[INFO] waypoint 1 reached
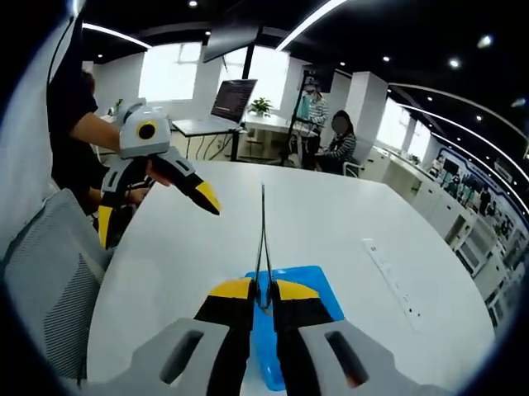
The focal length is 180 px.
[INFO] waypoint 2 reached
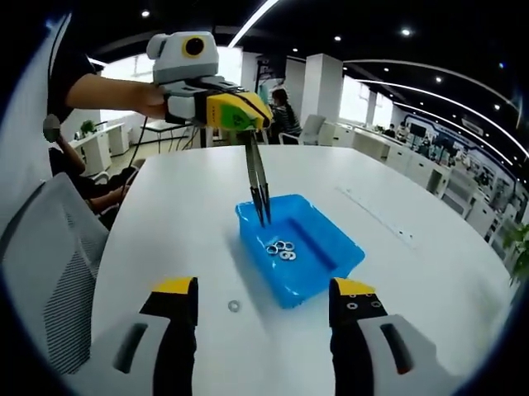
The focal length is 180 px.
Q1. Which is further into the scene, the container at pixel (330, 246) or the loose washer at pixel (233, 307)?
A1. The container.

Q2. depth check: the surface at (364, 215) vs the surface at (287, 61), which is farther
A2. The surface at (287, 61).

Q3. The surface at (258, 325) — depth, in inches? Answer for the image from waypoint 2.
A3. 6.2 inches.

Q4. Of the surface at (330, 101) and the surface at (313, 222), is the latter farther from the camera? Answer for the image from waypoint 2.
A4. No.

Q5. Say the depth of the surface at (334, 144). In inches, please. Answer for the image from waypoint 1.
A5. 79.0 inches.

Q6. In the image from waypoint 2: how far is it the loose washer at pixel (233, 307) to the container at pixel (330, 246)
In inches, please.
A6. 6.4 inches.

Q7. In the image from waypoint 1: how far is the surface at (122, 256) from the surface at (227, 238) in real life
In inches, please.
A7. 8.7 inches.

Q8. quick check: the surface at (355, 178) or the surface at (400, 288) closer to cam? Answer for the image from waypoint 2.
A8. The surface at (400, 288).

